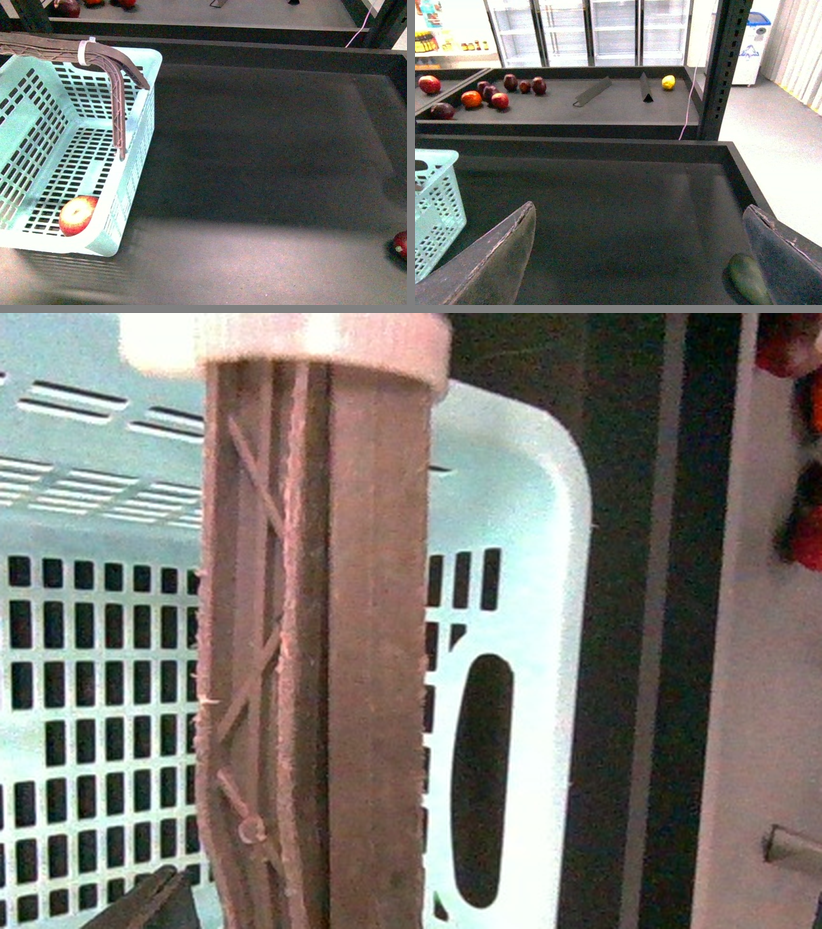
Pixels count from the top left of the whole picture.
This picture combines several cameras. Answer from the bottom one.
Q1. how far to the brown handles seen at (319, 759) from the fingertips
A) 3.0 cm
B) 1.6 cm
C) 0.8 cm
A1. A)

